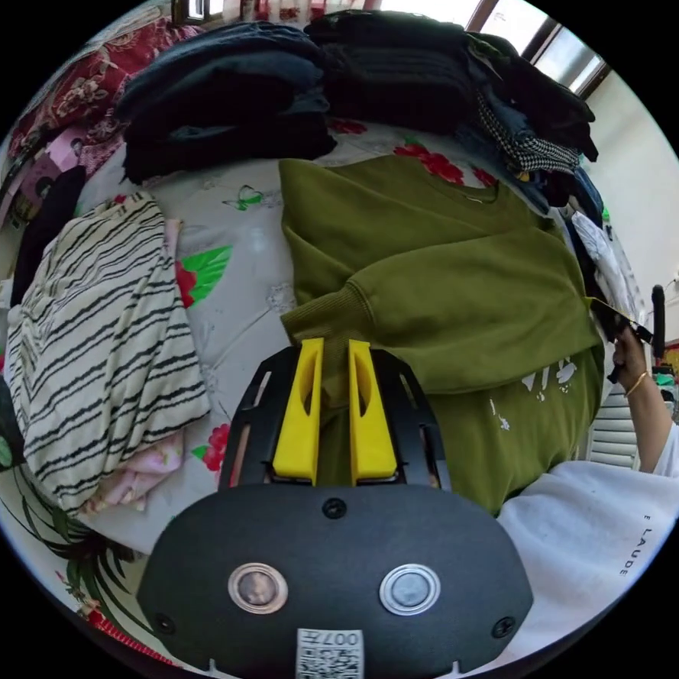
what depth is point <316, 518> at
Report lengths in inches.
roughly 1.7 in
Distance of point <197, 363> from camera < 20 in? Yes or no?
yes
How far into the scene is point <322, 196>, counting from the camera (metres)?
roughly 0.214 m
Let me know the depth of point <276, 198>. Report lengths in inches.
roughly 9.7 in
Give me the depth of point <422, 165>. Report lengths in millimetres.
roughly 300 mm
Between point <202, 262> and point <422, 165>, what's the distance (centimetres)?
roughly 39.6 cm
